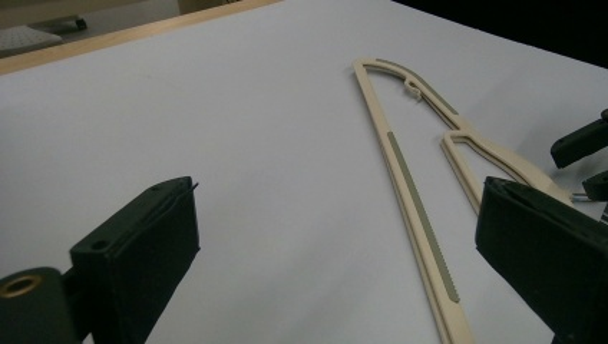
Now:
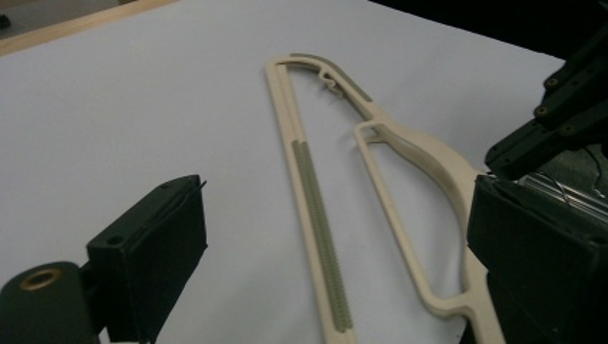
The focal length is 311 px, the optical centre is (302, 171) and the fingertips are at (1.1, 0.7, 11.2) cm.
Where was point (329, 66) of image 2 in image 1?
[413, 76]
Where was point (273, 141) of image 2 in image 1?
[364, 138]
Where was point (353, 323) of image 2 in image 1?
[459, 298]
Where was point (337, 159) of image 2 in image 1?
[429, 162]
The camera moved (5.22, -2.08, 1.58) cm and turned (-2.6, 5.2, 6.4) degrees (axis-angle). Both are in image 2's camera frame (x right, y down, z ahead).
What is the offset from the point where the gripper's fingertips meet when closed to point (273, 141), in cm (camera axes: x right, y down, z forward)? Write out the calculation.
Same point in image 1: (364, 138)
Lens distortion: small
Corrected for the turn = (364, 138) rotated by (2.6, -5.2, -6.4) degrees = (331, 119)
Disparity in x = 331 - 273 = 58 px
Pixels from centre = 331 - 302 = 29 px
Depth = (focal length * move right - pixels from centre * move ahead) / disparity = (311 * 5.22 - 29 * 1.58) / 58 = (1623.42 - 45.82) / 58 = 1577.6 / 58 = 27.2 cm
Right of the camera = (x - centre x) * depth / focal length = (273 - 302) * 27.2 / 311 = -2.5 cm
Down from the camera = (y - centre y) * depth / focal length = (141 - 171) * 27.2 / 311 = -2.6 cm
From the fingertips = (right, down, depth) - fingertips = (-2.5, -2.6, 27.2) - (1.1, 0.7, 11.2) = (-3.6, -3.3, 16.0) cm
If I closed now, would that point be between the fingertips? no
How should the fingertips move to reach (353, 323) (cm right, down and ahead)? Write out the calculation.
Same point in image 1: (459, 298)
Lens distortion: small
Corrected for the turn = (459, 298) rotated by (2.6, -5.2, -6.4) degrees = (434, 261)
Disparity in x = 434 - 353 = 81 px
Pixels from centre = 434 - 302 = 132 px
Depth = (focal length * move right - pixels from centre * move ahead) / disparity = (311 * 5.22 - 132 * 1.58) / 81 = (1623.42 - 208.56) / 81 = 1414.86 / 81 = 17.5 cm
Right of the camera = (x - centre x) * depth / focal length = (353 - 302) * 17.5 / 311 = 2.9 cm
Down from the camera = (y - centre y) * depth / focal length = (323 - 171) * 17.5 / 311 = 8.6 cm
From the fingertips = (right, down, depth) - fingertips = (2.9, 8.6, 17.5) - (1.1, 0.7, 11.2) = (1.8, 7.9, 6.3) cm
If I closed now, would that point be between the fingertips? no
